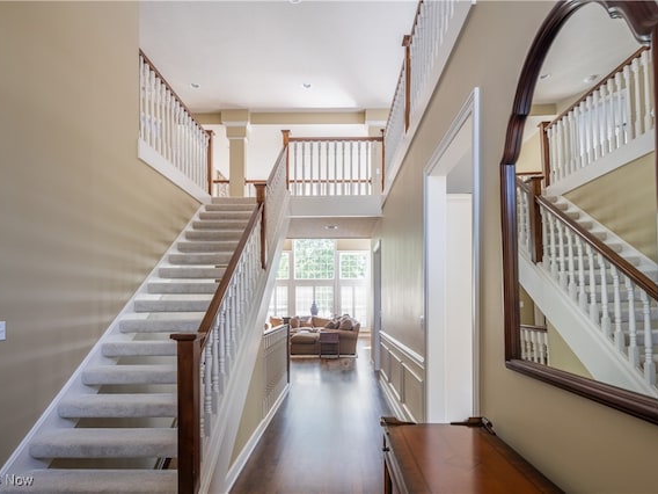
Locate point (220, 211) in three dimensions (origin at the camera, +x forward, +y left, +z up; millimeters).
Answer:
(6228, 1548, 506)

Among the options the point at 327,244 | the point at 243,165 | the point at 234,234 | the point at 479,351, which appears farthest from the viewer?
the point at 327,244

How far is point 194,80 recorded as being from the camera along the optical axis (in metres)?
7.15

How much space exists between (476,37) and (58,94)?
2.90 meters

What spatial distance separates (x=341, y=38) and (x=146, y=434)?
5287mm

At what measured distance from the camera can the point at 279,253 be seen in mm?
5223

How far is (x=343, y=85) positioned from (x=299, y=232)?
271 centimetres

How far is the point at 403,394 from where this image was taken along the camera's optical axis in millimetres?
4295

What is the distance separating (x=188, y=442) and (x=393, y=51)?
5.73m

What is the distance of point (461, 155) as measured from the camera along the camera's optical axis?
277cm

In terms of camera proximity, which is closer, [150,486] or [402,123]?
[150,486]

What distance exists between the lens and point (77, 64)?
3433 mm

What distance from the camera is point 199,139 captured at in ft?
20.4

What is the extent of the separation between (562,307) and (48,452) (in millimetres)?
3057

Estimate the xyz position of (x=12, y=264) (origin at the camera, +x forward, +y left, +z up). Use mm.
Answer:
(2657, 1912, -109)

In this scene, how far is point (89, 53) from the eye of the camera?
3.63 meters

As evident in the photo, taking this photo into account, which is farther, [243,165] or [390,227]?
[243,165]

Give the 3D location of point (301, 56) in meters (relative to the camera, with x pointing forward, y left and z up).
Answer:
(6.39, 0.40, 2.81)

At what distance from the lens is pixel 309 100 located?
795 centimetres

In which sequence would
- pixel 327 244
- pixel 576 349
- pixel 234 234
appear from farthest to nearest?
pixel 327 244, pixel 234 234, pixel 576 349

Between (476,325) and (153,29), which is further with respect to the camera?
(153,29)

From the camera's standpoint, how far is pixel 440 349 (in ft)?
10.2

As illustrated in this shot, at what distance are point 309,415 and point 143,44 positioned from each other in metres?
5.43
